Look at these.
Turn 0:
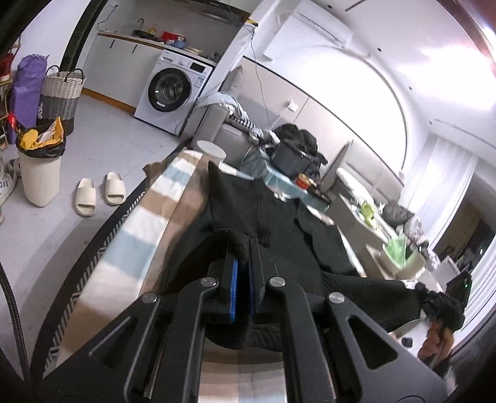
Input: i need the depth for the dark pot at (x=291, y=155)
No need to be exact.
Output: 1.4 m.
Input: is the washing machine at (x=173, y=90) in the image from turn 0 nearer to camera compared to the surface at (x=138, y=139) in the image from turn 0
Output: No.
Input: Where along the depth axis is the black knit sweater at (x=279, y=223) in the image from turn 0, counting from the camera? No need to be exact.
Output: 0.6 m.
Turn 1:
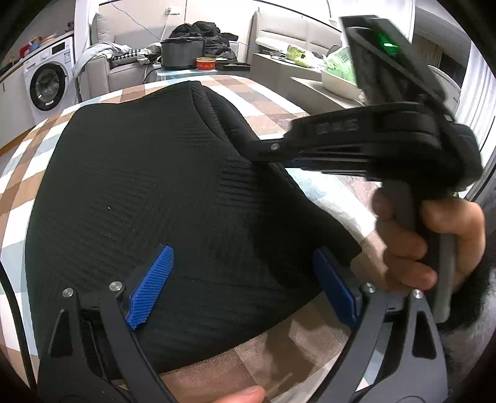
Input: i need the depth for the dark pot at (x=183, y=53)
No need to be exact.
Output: 0.9 m.
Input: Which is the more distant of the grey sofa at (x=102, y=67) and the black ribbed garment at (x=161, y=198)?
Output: The grey sofa.
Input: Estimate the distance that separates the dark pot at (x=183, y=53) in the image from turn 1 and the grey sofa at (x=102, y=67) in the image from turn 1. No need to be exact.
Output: 0.9 m.
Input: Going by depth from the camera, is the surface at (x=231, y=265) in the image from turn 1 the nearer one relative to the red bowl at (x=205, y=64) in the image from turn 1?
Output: Yes.
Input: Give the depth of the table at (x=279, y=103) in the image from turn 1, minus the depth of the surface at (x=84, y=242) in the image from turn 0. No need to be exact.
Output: -0.2 m.
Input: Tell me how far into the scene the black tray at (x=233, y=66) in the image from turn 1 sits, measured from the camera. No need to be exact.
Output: 1.1 m.
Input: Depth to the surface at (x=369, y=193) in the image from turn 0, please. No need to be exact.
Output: 3.1 m.
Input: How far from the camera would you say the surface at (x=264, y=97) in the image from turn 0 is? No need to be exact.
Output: 2.4 m.
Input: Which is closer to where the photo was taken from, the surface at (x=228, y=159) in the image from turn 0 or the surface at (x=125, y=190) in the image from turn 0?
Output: The surface at (x=125, y=190) in the image from turn 0.
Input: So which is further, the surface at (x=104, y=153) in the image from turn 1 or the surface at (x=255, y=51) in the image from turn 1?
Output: The surface at (x=255, y=51) in the image from turn 1.
